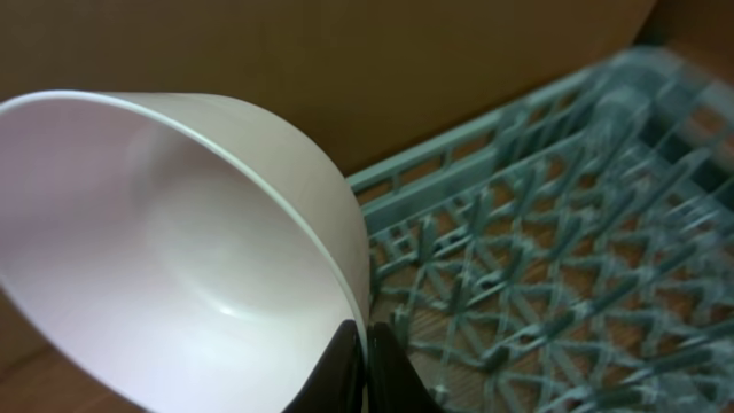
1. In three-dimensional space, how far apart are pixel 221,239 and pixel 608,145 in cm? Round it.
40 cm
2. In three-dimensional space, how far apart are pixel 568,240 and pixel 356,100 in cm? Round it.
23 cm
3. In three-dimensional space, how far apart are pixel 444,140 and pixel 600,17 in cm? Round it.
26 cm
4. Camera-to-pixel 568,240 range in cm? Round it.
35 cm
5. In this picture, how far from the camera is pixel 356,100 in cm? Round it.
32 cm
